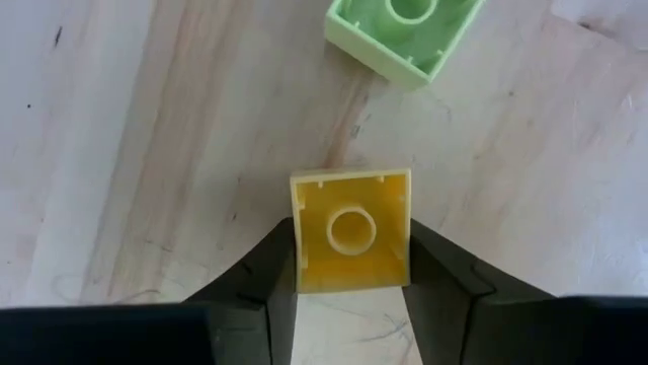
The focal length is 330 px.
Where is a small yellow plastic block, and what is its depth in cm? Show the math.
Position in the image: (349, 204)
Opposite edges: (349, 173), (355, 289)
Apparent size = √((355 - 349)² + (289 - 173)²) = 116 px
Real size ≈ 3.1 cm
Depth = focal length × real size / apparent size = 330 × 3.1 / 116 = 8.8 cm
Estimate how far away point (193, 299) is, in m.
0.060
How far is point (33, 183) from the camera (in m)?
0.107
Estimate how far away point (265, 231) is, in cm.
11.0
